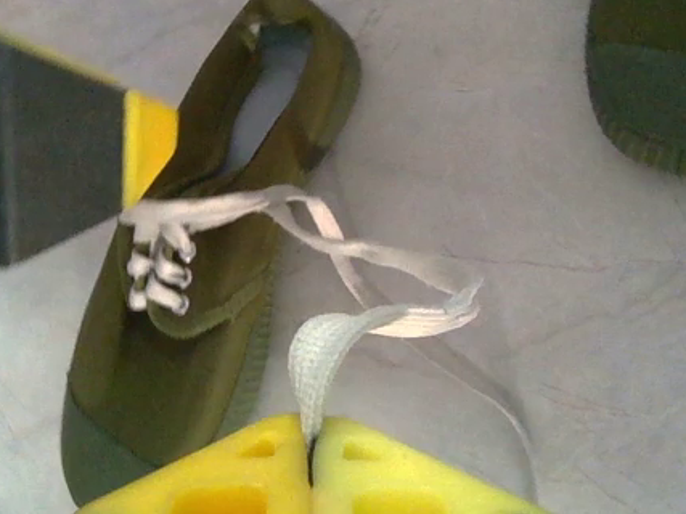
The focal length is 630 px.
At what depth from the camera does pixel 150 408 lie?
0.914ft

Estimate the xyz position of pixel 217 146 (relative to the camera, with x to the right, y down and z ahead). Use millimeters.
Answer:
(-62, -55, 307)

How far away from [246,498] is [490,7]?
0.287 m

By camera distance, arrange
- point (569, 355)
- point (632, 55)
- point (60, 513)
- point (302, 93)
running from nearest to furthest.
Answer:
point (632, 55) < point (569, 355) < point (302, 93) < point (60, 513)

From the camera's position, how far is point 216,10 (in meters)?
0.374

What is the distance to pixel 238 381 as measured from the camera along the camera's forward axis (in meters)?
0.271

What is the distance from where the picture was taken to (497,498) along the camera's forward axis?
0.071 m

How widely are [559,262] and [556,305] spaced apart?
0.71 inches

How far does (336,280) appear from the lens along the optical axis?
0.988ft

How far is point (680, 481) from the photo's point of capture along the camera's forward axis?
0.767 feet

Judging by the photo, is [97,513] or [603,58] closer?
[97,513]

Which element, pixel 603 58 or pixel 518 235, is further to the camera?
pixel 518 235

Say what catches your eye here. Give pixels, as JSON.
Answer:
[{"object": "lace", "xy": [315, 365]}]

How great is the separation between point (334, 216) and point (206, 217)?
0.236ft

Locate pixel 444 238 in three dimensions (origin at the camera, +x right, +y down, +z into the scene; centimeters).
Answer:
(4.5, -0.9, 28.6)

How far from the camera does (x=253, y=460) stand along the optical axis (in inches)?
3.09

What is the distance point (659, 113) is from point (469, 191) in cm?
8.3

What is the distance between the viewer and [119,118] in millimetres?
169
